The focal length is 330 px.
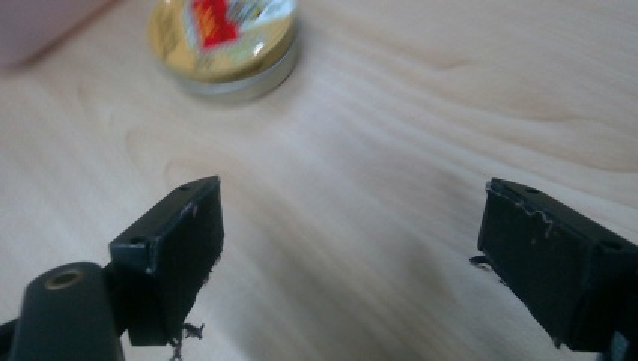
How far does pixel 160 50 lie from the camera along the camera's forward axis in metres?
0.14

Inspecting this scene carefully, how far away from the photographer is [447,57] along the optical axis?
16.0 centimetres

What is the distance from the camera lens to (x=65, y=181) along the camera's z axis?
5.83 inches

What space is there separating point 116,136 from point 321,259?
11.5 cm

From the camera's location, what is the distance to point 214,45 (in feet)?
0.47

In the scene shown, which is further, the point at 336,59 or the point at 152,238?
the point at 336,59

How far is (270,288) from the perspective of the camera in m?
0.12

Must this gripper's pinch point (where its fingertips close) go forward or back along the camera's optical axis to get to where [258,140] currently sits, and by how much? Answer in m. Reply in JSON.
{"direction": "forward", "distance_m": 0.036}

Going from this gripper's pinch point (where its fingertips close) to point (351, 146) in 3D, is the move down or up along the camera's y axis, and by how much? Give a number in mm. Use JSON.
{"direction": "up", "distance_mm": 21}

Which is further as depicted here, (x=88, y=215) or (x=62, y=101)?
(x=62, y=101)

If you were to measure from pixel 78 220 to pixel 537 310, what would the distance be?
166mm

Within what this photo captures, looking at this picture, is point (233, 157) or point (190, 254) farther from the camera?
point (233, 157)

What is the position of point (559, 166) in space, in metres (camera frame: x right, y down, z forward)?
(0.098, -0.006, 0.133)

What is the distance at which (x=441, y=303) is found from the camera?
0.377 feet

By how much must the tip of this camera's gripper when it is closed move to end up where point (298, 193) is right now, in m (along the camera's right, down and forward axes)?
(-0.017, -0.001, 0.024)

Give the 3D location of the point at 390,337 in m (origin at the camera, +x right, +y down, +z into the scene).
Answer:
(0.025, 0.054, 0.112)

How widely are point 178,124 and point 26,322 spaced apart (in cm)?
11.9

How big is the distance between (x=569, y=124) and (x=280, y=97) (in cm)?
12.9

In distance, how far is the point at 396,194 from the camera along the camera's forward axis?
0.13 m

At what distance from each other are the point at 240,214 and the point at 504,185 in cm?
9.6

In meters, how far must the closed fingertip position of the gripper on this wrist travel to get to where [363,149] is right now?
0.04

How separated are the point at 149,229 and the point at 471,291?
0.11 metres

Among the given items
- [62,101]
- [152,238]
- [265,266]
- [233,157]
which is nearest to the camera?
[152,238]

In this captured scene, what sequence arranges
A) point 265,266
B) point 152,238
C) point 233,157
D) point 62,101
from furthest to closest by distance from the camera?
point 62,101
point 233,157
point 265,266
point 152,238

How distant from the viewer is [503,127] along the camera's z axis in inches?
5.58

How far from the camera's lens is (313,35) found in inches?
6.82

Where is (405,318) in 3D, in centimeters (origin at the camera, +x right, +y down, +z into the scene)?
(3.0, 4.8, 11.4)
